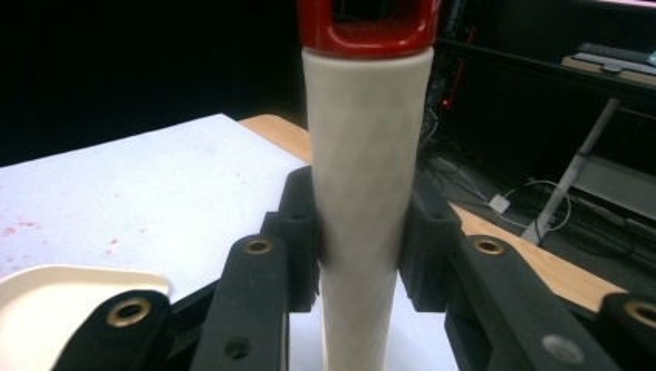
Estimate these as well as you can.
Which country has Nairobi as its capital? Nairobi is the capital of Kenya.
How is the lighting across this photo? The table area is fairly well lit, while the background is very dark.
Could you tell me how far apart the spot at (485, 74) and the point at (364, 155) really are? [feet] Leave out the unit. 5.8
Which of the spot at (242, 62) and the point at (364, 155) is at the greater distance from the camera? spot at (242, 62)
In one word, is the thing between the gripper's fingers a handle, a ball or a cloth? Handle
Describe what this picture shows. Two dark gripper fingers are on either side of an upright pale object with a diamond-textured surface and a red top, above a table with a white surface, with cables and equipment in the dark background.
